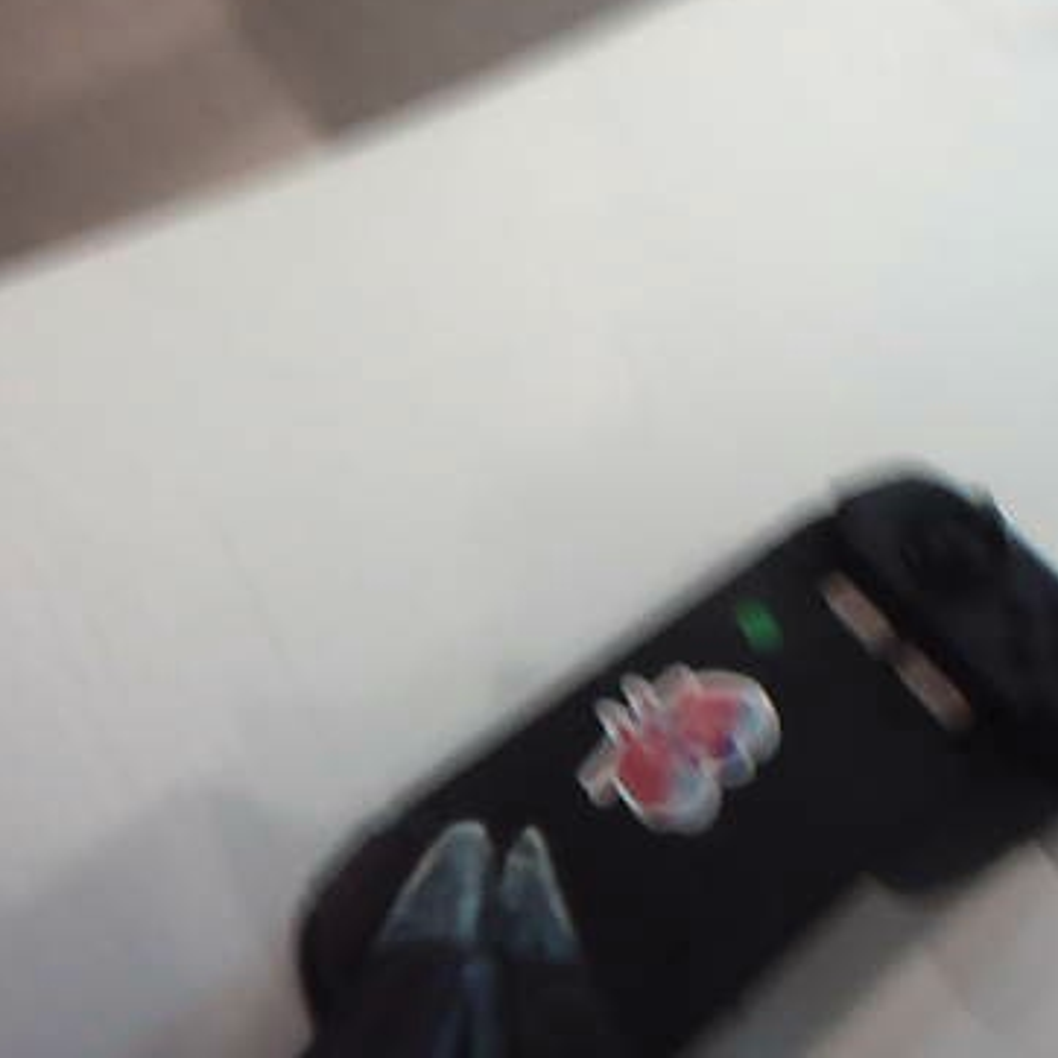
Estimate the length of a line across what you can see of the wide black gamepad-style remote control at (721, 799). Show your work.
Actual size ≈ 7.7 cm
Opposite edges: (632, 638), (797, 937)
Apparent size = √((797 - 632)² + (937 - 638)²) = 342 px
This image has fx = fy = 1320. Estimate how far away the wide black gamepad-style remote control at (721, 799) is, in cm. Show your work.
Depth = focal length · actual size / apparent size = 1320 · 7.7 / 342 = 29.7 cm
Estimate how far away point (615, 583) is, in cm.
36.7
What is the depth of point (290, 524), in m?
0.350
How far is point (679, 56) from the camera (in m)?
0.487
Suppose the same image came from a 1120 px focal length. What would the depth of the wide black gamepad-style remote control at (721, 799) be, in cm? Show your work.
Depth = focal length · actual size / apparent size = 1120 · 7.7 / 342 = 25.2 cm
